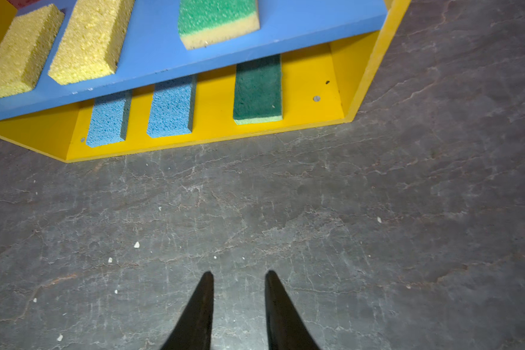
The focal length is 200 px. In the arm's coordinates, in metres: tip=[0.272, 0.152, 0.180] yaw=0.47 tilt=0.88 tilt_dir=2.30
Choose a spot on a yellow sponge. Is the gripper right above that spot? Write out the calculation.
Yellow sponge: at (14, 69)
Going straight down, the gripper lands at: (274, 264)
Offset right in the image: about -0.268 m
Offset up in the image: about 0.203 m
Image right, in the arm's axes = (cos(yaw), sin(yaw)) = (cos(0.47), sin(0.47)) = (0.892, 0.453)
Image up, in the arm's axes = (-sin(yaw), cos(yaw)) = (-0.453, 0.892)
Move = offset right * image right + offset up * image up = -0.268 * (0.892, 0.453) + 0.203 * (-0.453, 0.892) = (-0.331, 0.060) m
Goal = tip + move = (0.272, 0.152) + (-0.331, 0.060) = (-0.059, 0.212) m
Distance to move = sqrt((-0.331)^2 + 0.060^2) = 0.336 m
Lined up (within 0.02 m)? 0.336 >= 0.02, so no
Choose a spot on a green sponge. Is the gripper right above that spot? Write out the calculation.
Green sponge: at (258, 74)
Going straight down, the gripper lands at: (274, 264)
Offset right in the image: about 0.000 m
Offset up in the image: about 0.245 m
Image right, in the arm's axes = (cos(yaw), sin(yaw)) = (cos(0.47), sin(0.47)) = (0.892, 0.453)
Image up, in the arm's axes = (-sin(yaw), cos(yaw)) = (-0.453, 0.892)
Move = offset right * image right + offset up * image up = 0.000 * (0.892, 0.453) + 0.245 * (-0.453, 0.892) = (-0.111, 0.219) m
Goal = tip + move = (0.272, 0.152) + (-0.111, 0.219) = (0.161, 0.371) m
Distance to move = sqrt((-0.111)^2 + 0.219^2) = 0.246 m
Lined up (within 0.02 m)? 0.246 >= 0.02, so no
